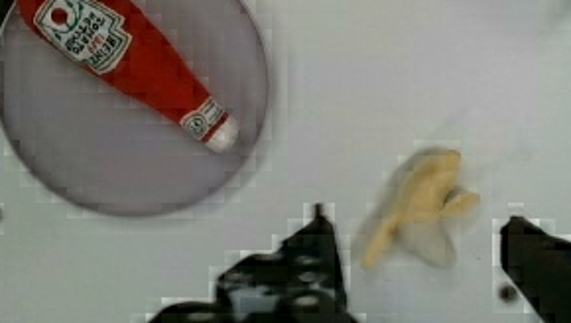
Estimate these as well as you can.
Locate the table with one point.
489,52
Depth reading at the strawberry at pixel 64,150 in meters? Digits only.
Strawberry not found.
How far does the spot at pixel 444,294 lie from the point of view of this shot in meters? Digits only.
0.58
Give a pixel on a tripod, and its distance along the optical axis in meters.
No tripod in view.
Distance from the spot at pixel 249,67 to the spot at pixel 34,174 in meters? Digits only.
0.22
